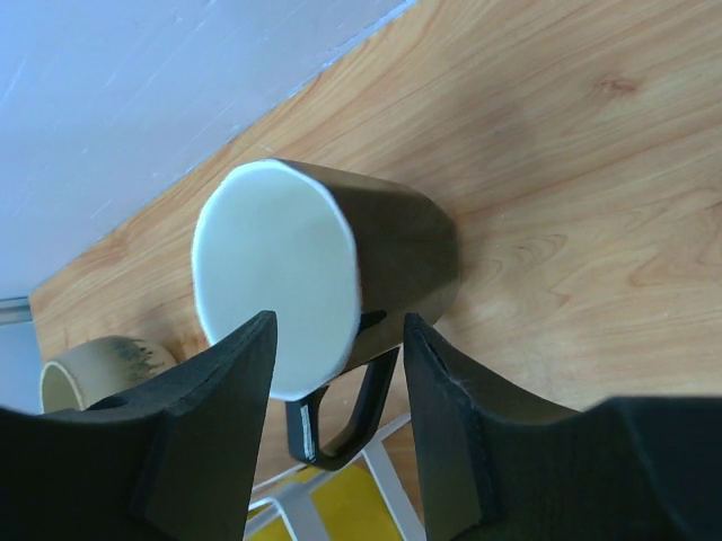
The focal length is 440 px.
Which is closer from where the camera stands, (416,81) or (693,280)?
(693,280)

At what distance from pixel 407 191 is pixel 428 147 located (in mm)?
50

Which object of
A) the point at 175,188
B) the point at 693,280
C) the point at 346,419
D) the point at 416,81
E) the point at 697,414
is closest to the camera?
the point at 697,414

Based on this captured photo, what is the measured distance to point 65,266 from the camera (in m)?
0.518

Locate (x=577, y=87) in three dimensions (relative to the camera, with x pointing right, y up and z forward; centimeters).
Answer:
(9.6, 7.9, 19.1)

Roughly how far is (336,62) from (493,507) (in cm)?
26.0

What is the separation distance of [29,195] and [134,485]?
356 millimetres

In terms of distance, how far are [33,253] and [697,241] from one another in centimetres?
54.4

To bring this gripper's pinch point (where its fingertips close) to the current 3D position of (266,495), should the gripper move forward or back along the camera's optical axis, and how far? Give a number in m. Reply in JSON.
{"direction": "forward", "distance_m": 0.022}

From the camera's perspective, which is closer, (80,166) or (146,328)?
(80,166)

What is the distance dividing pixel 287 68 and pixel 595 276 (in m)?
0.204

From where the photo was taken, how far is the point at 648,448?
3.2 cm

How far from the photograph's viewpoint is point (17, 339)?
0.615m

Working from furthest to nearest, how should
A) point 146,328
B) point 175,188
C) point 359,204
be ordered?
point 146,328, point 175,188, point 359,204

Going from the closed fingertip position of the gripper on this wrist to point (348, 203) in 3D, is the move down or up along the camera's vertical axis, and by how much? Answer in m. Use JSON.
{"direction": "up", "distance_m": 0.039}

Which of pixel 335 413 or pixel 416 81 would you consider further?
pixel 335 413

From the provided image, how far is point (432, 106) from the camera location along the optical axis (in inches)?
9.10

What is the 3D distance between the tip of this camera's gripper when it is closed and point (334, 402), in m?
0.155

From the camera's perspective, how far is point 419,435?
113mm

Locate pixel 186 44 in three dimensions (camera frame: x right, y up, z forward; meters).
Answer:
(-0.086, 0.112, 0.219)

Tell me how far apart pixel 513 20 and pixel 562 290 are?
12.8 centimetres

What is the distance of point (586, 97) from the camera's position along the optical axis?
0.621ft

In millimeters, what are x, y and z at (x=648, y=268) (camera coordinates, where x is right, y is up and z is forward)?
(121, 0, 181)

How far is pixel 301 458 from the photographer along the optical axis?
165 millimetres

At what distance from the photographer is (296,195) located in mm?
165

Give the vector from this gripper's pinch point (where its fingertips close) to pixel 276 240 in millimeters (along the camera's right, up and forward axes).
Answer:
(-27, 31, 32)

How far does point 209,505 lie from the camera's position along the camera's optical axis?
84mm
